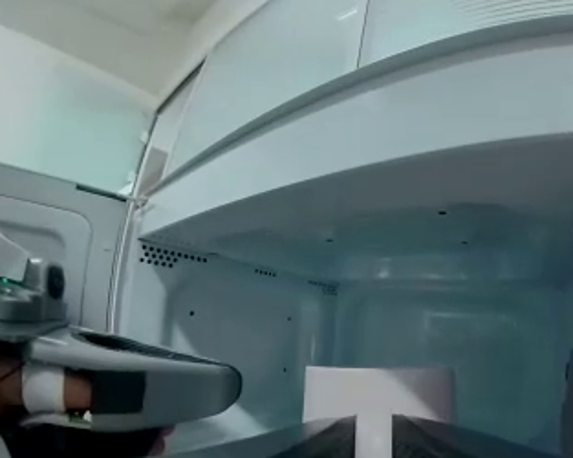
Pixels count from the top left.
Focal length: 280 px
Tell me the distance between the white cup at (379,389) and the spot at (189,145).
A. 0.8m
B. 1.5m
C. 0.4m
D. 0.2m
B
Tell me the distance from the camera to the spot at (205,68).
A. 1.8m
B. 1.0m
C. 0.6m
A
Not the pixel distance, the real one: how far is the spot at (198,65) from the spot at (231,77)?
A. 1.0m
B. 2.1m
A
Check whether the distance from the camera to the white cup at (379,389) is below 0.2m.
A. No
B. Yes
B
